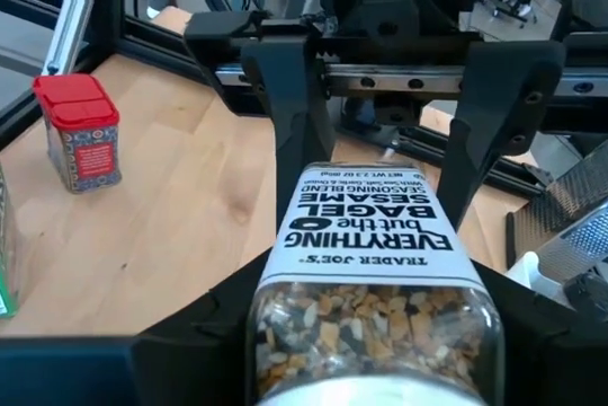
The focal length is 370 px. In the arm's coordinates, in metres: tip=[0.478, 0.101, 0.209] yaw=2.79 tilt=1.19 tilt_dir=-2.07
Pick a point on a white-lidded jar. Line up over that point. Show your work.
White-lidded jar: pixel (374, 323)
Spot straight below the gripper: (364, 263)
Error right in the image ~ -0.014 m (as if seen from straight overhead; perspective puts the point's pixel right of the landing spot)
Error up in the image ~ -0.037 m
Image right, in the arm's axes = (cos(yaw), sin(yaw)) = (cos(2.79), sin(2.79)) = (-0.939, 0.344)
Image up, in the arm's axes = (-sin(yaw), cos(yaw)) = (-0.344, -0.939)
Move = error right * image right + error up * image up = -0.014 * (-0.939, 0.344) + (-0.037) * (-0.344, -0.939) = (0.026, 0.030) m
Goal = tip + move = (0.478, 0.101) + (0.026, 0.030) = (0.504, 0.131) m
Distance to move = sqrt(0.026**2 + 0.030**2) = 0.040 m
Lined up before moving (within 0.02 m)? 0.040 >= 0.02, so no
